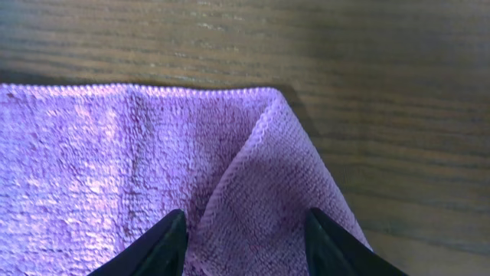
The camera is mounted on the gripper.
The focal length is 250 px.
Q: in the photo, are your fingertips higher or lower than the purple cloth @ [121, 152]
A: lower
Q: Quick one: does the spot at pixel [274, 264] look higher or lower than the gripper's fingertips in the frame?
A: lower
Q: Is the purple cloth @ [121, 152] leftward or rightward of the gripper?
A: left
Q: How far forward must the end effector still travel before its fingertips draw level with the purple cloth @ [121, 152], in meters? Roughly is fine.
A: 0.03 meters
